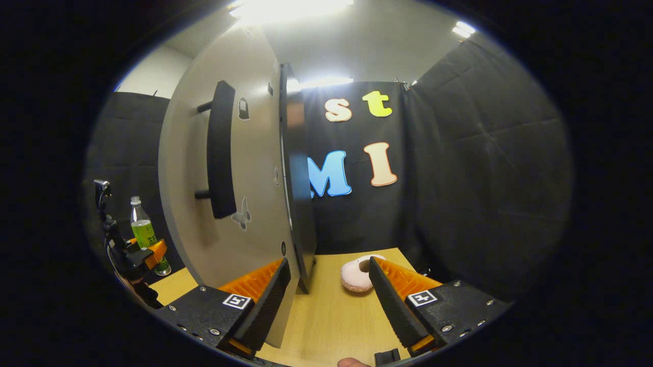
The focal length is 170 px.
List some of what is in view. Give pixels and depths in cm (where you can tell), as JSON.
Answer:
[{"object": "dark bar handle", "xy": [222, 150]}, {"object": "wooden table", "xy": [331, 311]}, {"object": "door", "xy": [240, 168], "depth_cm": 19.8}]

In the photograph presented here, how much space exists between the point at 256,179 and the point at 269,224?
3.85 inches

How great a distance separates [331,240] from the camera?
2.986 ft

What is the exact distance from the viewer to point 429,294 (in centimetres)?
5.9

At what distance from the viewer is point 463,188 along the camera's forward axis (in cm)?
58.7

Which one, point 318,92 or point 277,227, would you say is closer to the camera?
point 277,227

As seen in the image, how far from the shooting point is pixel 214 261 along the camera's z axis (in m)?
0.116

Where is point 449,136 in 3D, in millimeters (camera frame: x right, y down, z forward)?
(657, -312, 652)

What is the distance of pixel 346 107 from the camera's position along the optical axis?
1034 millimetres

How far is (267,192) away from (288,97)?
34.9 centimetres

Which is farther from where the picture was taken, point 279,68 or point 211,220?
point 279,68

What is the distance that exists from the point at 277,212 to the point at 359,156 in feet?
2.473

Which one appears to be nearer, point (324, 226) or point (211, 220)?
point (211, 220)

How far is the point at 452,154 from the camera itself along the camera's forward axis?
25.52 inches

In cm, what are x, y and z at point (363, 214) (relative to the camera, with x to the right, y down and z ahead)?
(21.3, 18.1, 92.0)

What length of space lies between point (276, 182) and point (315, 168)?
62.0cm

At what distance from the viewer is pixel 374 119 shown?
3.300ft

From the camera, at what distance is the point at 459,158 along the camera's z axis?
604 millimetres
